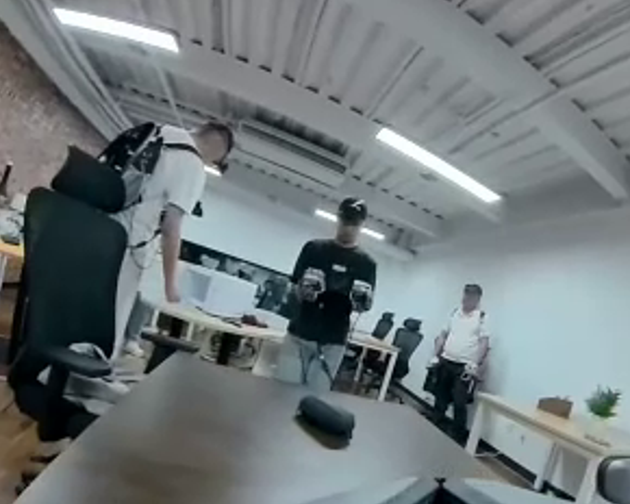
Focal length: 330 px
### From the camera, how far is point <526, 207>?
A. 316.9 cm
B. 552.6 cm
A. 316.9 cm

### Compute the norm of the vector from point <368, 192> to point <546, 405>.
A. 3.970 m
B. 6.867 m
A. 3.970 m

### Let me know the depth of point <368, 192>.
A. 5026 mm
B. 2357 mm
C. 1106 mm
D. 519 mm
A. 5026 mm

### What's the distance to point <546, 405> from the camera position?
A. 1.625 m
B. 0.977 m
A. 1.625 m

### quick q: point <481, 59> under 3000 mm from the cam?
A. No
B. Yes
B. Yes

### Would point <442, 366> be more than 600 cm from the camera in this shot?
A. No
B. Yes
A. No

